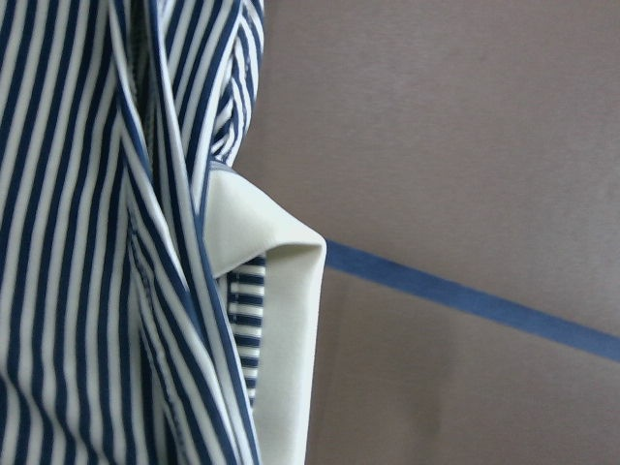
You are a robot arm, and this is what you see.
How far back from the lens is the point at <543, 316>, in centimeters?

That's 19.0 centimeters.

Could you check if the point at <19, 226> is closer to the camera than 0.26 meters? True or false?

true

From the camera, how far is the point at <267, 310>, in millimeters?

It's 159 millimeters away.

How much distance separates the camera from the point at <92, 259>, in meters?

Around 0.138 meters.

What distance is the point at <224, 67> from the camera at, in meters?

Its depth is about 0.148 meters.

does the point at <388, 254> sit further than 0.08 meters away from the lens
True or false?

true

